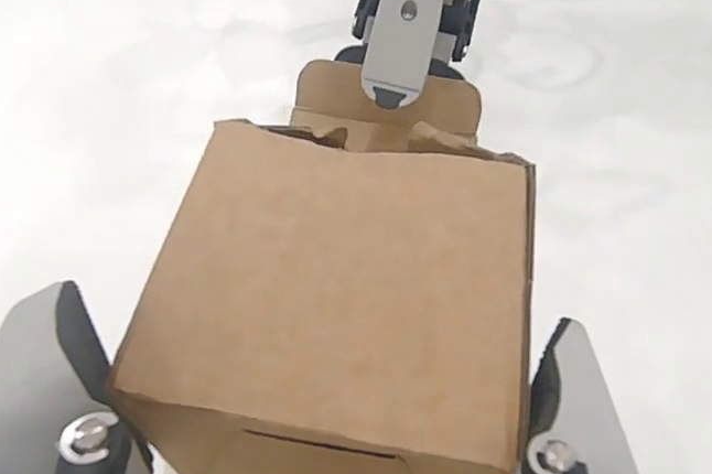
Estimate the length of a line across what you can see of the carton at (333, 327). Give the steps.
Physical size ≈ 7.6 cm
Edge pixels: (139, 300), (528, 355)
Size in pixels = √((528 - 139)² + (355 - 300)²) = 393 px
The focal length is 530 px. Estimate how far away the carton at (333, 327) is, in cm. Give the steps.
Depth = focal length · physical size / size in pixels = 530 · 7.6 / 393 = 10.2 cm
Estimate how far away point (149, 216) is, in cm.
23.0
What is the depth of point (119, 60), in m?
0.292
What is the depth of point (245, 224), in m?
0.118
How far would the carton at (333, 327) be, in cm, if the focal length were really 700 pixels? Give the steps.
Depth = focal length · physical size / size in pixels = 700 · 7.6 / 393 = 13.5 cm
